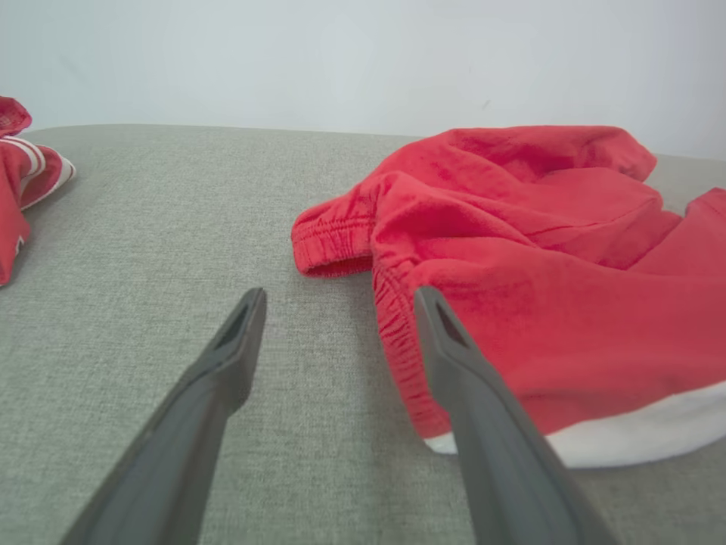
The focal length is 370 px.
[request] From the camera's point of view, which is nearer: the point at 407,456 or the point at 598,158?
(a) the point at 598,158
(b) the point at 407,456
[reply] (b)
[request] The point at 507,185 — depth?
(a) 22.7 cm
(b) 10.9 cm
[reply] (a)
[request] Report the depth value at the point at 537,203.
(a) 22.3 cm
(b) 13.2 cm
(c) 63.8 cm
(d) 37.7 cm
[reply] (a)
